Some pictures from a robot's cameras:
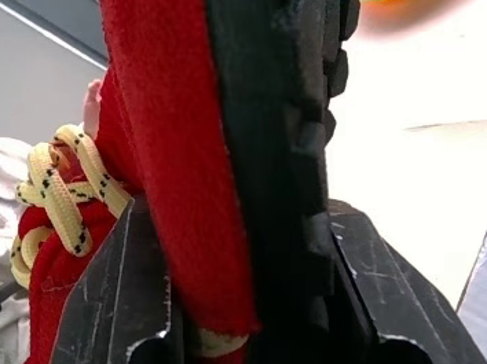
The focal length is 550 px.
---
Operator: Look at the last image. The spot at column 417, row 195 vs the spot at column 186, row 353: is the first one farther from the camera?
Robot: yes
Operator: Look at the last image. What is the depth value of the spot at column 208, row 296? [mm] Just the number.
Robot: 63
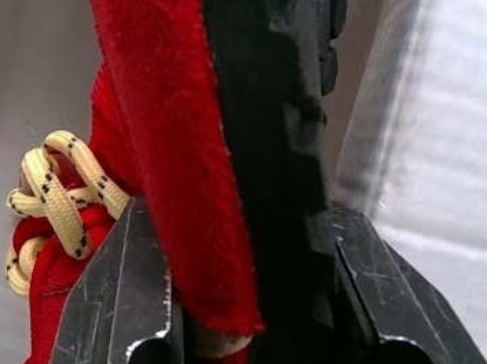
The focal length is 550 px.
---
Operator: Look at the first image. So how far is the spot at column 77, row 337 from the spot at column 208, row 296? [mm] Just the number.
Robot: 15
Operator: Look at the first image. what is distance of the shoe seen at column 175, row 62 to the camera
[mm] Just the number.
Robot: 57
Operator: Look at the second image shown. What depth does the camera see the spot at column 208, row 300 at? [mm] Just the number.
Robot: 63
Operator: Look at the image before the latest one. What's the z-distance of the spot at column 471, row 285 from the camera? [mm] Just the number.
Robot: 192
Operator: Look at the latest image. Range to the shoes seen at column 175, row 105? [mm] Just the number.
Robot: 57
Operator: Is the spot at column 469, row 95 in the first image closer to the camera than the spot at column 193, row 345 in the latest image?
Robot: no
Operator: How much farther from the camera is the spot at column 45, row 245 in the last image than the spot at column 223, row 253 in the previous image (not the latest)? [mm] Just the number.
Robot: 50
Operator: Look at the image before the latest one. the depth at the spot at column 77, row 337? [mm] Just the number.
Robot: 58
